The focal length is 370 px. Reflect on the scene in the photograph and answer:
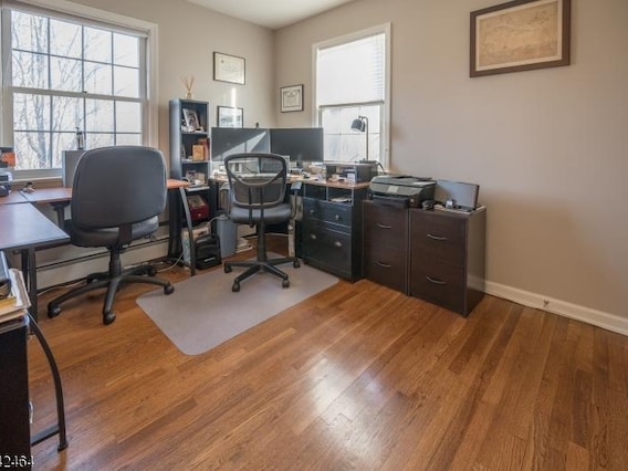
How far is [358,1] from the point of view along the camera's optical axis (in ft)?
10.8

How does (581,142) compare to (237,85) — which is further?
(237,85)

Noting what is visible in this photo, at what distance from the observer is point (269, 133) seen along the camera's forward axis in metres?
3.73

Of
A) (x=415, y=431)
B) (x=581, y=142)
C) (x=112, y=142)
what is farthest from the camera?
(x=112, y=142)

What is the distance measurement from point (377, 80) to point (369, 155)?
658mm

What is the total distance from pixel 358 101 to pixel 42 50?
253 cm

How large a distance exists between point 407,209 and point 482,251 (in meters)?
0.63

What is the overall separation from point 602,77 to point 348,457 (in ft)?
7.99

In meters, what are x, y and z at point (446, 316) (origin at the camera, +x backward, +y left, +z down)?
(-2.35, -0.86, 0.53)

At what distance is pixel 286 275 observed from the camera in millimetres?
2829

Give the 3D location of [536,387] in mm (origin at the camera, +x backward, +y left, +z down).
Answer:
(-1650, -1031, 702)

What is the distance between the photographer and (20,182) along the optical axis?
109 inches

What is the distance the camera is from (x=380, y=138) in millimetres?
3265

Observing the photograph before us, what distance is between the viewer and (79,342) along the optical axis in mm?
2072

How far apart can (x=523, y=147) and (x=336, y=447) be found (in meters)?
2.19

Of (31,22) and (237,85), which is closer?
(31,22)

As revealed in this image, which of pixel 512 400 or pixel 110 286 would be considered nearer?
pixel 512 400

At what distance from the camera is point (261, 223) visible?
2.79 m

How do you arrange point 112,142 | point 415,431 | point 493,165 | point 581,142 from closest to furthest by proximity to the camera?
point 415,431
point 581,142
point 493,165
point 112,142

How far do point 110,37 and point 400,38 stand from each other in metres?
2.43

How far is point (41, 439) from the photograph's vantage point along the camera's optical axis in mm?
1324

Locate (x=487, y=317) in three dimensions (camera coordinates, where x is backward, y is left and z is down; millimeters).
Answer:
(-2335, -1127, 535)

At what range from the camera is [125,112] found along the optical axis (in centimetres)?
328
